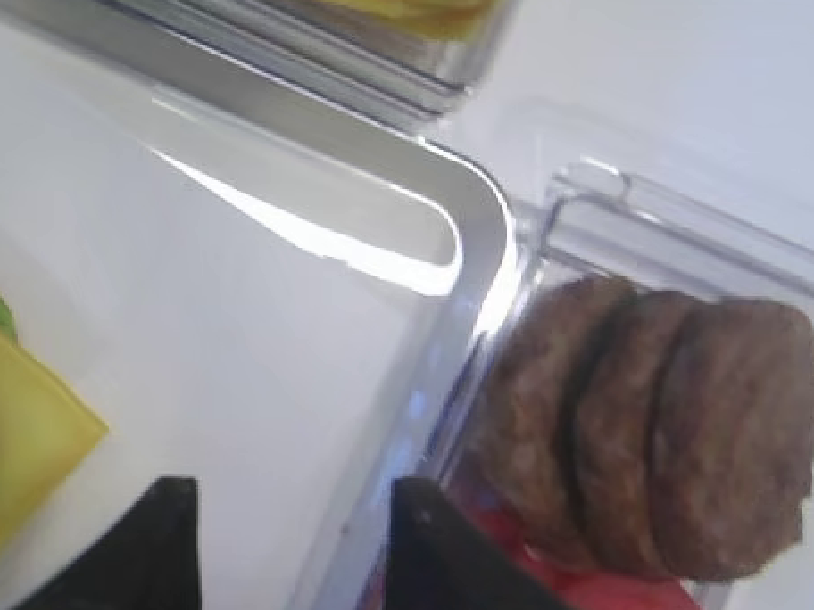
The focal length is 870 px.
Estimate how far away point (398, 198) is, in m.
0.303
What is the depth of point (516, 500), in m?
0.254
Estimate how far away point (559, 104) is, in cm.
30.8
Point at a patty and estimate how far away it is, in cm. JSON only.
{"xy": [741, 403], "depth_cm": 25.9}
